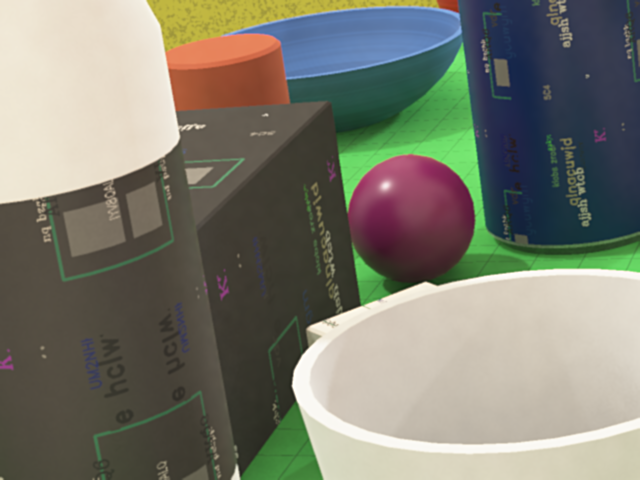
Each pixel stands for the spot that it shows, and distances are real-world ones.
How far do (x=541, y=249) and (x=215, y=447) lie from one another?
25.2 centimetres

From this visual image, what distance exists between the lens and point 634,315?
0.36 m

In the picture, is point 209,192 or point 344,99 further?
point 344,99

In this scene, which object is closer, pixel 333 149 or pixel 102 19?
pixel 102 19

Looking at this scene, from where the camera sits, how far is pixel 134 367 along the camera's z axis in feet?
1.21

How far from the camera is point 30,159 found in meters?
0.35

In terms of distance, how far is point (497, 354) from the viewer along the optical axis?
0.37 m

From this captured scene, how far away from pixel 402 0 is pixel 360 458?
12.669 feet

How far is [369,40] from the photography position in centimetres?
88.0

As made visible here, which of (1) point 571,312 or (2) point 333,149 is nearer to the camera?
(1) point 571,312

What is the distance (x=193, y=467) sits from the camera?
38.3cm

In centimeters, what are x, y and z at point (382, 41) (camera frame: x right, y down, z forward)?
(3.0, -9.5, 87.6)

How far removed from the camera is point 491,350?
0.37 m

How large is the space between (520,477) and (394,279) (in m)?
0.31

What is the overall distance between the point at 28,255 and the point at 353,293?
0.788 ft

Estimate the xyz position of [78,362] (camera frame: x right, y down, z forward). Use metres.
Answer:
(-0.048, 0.024, 0.364)

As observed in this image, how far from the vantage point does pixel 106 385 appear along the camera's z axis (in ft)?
1.20
